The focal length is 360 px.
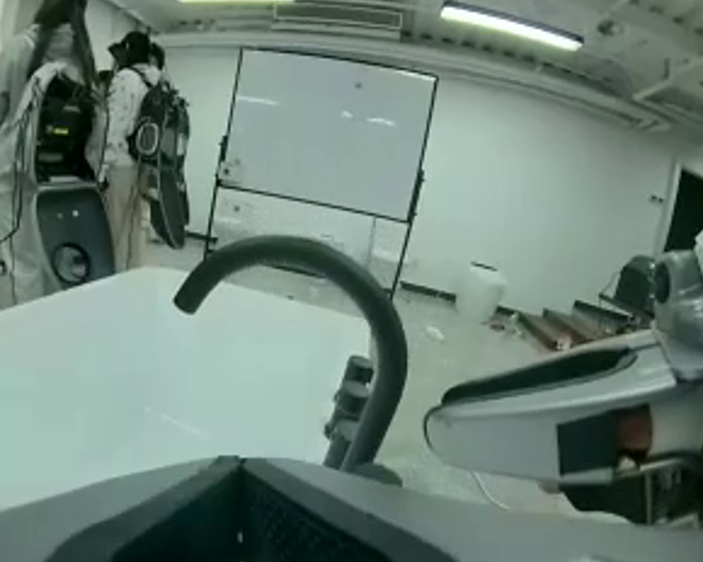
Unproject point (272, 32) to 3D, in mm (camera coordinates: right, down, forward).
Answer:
(-679, -2621, 3390)

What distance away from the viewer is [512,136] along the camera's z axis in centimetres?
385.9

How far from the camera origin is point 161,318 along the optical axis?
39.27 inches

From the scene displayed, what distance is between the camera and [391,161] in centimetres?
211.9

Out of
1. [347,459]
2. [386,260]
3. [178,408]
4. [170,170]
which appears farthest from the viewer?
[386,260]

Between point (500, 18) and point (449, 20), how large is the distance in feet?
3.253

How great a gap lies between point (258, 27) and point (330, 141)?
8.297 ft

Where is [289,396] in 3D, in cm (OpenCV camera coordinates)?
(-16.6, 33.1, 101.9)

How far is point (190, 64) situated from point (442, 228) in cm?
346.2

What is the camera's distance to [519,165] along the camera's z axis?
3.922m

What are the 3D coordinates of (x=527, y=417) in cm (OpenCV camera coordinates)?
(6.4, 4.7, 12.8)

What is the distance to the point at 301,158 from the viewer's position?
2.090 metres

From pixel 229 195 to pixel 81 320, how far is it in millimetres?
3470

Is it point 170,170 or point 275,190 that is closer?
point 170,170

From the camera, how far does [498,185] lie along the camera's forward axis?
156.15 inches

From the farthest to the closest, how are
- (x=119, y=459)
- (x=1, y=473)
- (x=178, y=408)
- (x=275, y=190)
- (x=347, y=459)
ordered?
(x=275, y=190)
(x=178, y=408)
(x=119, y=459)
(x=1, y=473)
(x=347, y=459)

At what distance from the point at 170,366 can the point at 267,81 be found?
1.749m

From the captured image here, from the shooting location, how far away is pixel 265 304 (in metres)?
1.024

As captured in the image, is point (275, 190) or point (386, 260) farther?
point (386, 260)

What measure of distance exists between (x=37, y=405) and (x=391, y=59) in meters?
4.176

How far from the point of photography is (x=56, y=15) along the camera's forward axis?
33.65 inches

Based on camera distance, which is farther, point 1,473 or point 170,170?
point 170,170

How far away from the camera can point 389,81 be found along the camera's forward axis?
2009mm
